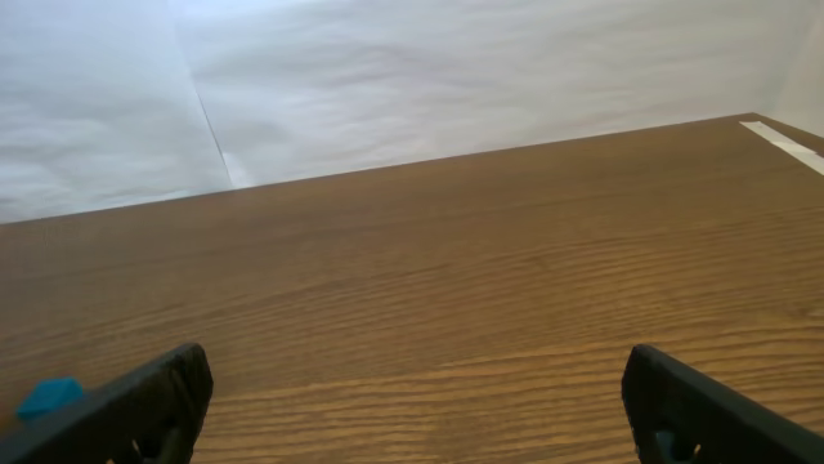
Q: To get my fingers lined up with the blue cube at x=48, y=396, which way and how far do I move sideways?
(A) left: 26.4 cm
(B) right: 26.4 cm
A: A
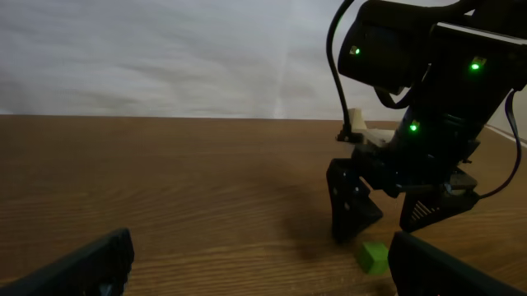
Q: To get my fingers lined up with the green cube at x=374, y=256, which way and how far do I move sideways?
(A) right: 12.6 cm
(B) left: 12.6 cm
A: A
